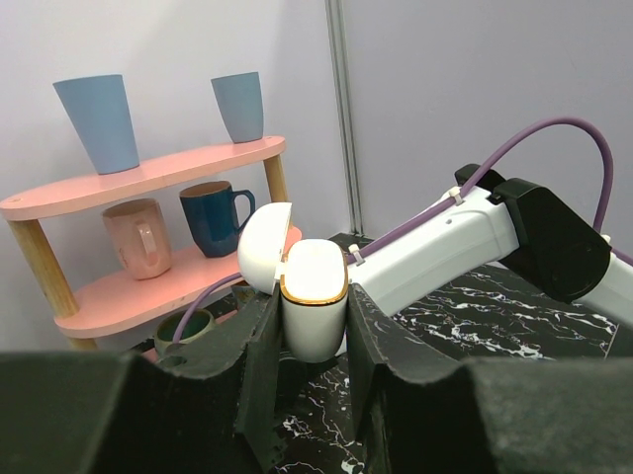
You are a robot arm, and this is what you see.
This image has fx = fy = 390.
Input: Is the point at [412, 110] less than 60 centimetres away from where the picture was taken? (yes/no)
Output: no
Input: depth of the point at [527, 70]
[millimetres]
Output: about 728 millimetres
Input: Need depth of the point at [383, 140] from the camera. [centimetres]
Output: about 102.3 centimetres
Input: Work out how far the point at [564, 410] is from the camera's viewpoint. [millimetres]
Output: about 31 millimetres
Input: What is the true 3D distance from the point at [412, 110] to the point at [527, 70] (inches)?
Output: about 10.4 inches
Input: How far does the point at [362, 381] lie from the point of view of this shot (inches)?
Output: about 3.4 inches
